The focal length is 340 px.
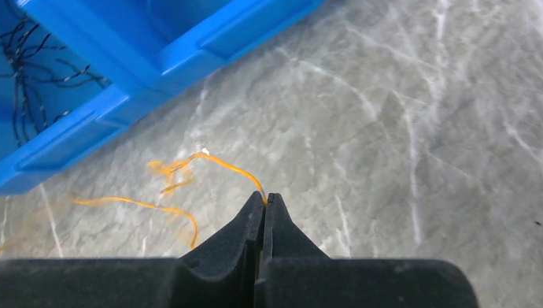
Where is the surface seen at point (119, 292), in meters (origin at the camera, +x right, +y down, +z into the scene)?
(-0.014, 0.013, 0.031)

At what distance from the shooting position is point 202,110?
0.255 metres

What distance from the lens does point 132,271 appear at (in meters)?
0.033

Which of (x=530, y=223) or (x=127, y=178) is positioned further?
(x=127, y=178)

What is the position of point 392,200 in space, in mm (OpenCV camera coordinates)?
(77, 29, 214)

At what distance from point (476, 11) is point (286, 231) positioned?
7.72 inches

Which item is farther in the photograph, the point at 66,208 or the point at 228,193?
the point at 66,208

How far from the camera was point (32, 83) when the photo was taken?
29.6 centimetres

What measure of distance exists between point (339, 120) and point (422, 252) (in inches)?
3.83

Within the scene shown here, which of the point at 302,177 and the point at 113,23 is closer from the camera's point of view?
the point at 113,23

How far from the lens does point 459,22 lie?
0.207 meters

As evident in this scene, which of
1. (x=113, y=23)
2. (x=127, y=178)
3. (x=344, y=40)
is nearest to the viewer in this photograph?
(x=113, y=23)

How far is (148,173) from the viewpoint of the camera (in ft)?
0.874

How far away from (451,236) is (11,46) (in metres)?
0.382

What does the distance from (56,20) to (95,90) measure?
11.9cm

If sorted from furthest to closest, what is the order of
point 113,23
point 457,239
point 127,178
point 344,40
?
point 127,178 → point 344,40 → point 457,239 → point 113,23

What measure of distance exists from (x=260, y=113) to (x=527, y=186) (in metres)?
0.171

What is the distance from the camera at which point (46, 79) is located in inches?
11.51

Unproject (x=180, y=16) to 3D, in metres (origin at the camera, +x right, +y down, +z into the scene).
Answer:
(-0.068, -0.104, 0.259)

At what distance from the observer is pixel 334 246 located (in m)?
0.223

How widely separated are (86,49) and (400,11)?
0.188 meters

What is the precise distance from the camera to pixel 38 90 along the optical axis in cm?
29.4

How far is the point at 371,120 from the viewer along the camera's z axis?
220 millimetres
